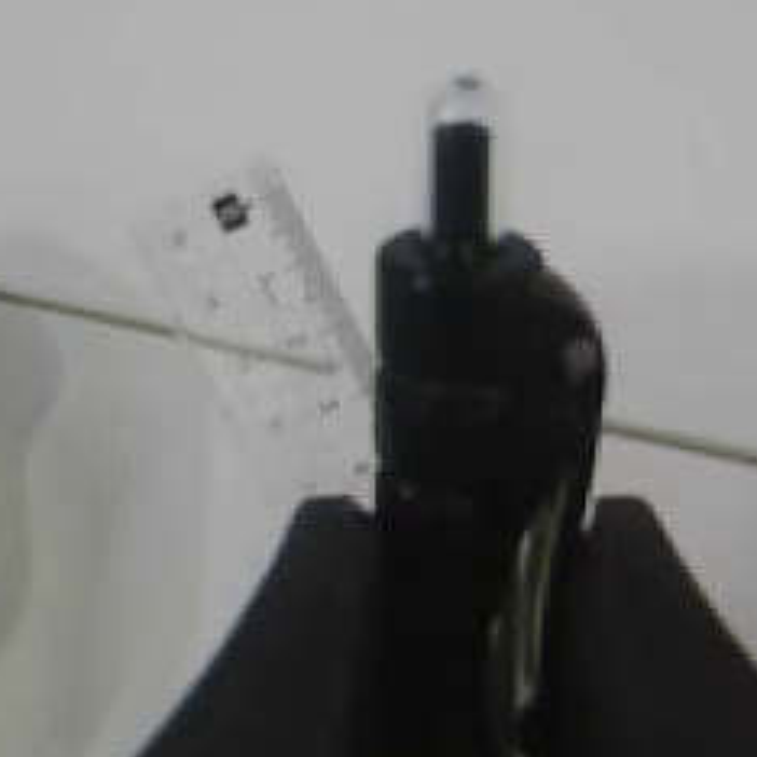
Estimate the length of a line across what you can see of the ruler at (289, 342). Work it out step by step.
Physical span ≈ 4.0 cm
Edge pixels: (214, 381), (350, 311)
Span in the image = √((350 − 214)² + (381 − 311)²) = 153 px
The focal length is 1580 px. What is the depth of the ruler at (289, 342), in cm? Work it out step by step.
Depth = focal length × physical span / span in the image = 1580 × 4.0 / 153 = 41.3 cm
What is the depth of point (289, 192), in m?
0.458
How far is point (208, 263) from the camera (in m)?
0.449
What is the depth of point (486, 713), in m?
0.113
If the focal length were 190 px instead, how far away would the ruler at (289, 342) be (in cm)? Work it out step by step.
Depth = focal length × physical span / span in the image = 190 × 4.0 / 153 = 5.0 cm
